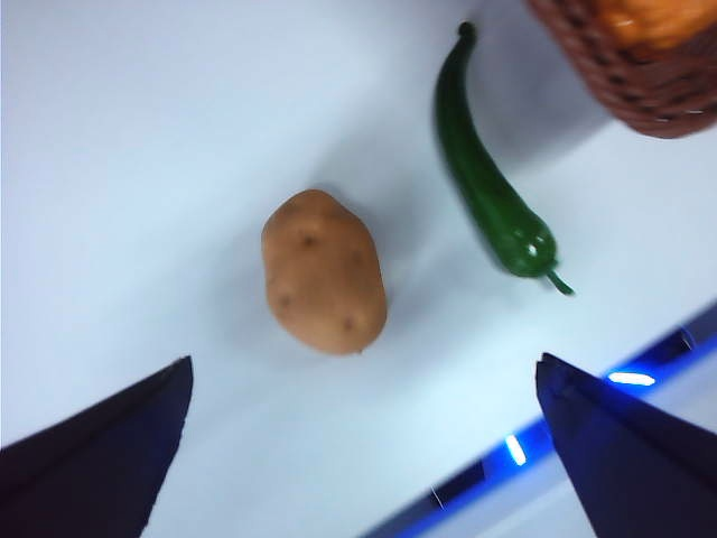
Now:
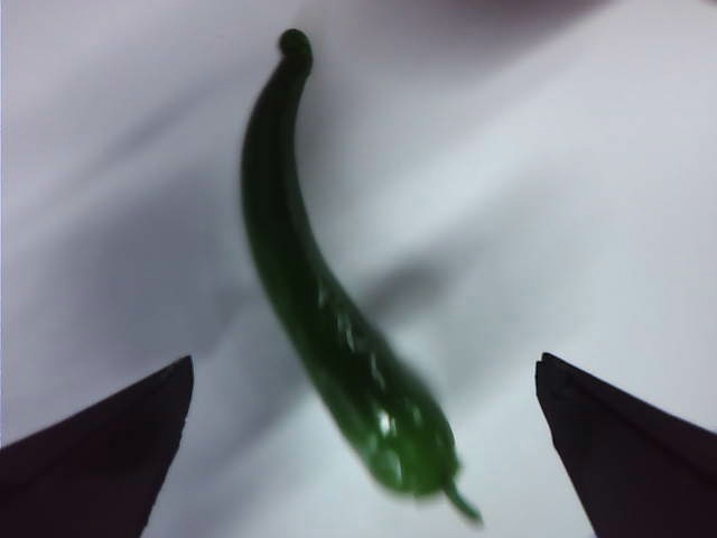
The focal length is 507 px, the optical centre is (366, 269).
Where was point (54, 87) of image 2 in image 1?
[332, 62]
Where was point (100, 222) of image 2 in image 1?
[352, 135]
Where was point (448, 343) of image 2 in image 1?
[559, 213]
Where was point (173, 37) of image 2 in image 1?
[399, 34]
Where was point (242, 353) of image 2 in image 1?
[427, 213]
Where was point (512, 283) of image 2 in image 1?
[603, 176]
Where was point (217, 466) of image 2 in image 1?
[409, 279]
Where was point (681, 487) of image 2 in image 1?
on the gripper
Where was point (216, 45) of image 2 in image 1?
[423, 37]
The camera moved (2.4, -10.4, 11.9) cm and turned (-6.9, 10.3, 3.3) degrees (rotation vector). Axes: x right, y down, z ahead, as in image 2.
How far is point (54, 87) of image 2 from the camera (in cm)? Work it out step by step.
Match in image 1: (332, 62)
Lens distortion: small
With the camera's turn undone = (332, 62) rotated by (6.9, -10.3, -3.3) degrees = (218, -16)
Disparity in x = 218 - 54 = 164 px
Pixels from centre = 218 - 366 = -148 px
Depth = (focal length * move right - pixels from centre * move ahead) / disparity = (507 * 2.4 - (-148) * 11.9) / 164 = (1216.8 - (-1761.2)) / 164 = 2978 / 164 = 18.2 cm
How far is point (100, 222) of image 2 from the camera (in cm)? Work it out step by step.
Match in image 1: (352, 135)
Lens distortion: small
With the camera's turn undone = (352, 135) rotated by (6.9, -10.3, -3.3) degrees = (247, 67)
Disparity in y = 67 - 222 = -155 px
Pixels from centre = 67 - 269 = -202 px
Depth = (focal length * move down - pixels from centre * move ahead) / disparity = (507 * (-10.4) - (-202) * 11.9) / (-155) = (-5272.8 - (-2403.8)) / (-155) = -2869 / (-155) = 18.5 cm
